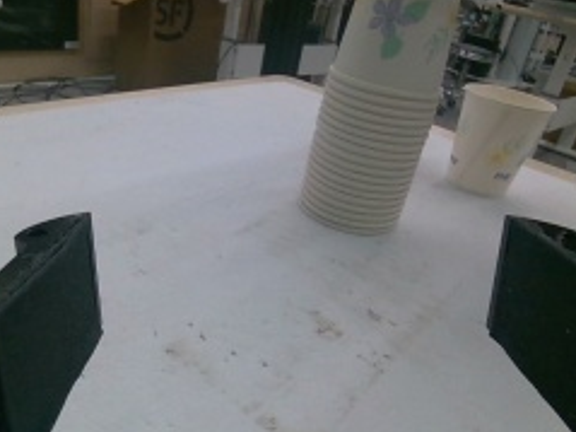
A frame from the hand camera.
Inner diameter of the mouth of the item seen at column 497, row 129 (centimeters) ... 6
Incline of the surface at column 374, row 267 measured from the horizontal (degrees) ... 0
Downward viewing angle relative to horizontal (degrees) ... 25
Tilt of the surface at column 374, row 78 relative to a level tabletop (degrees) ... 81
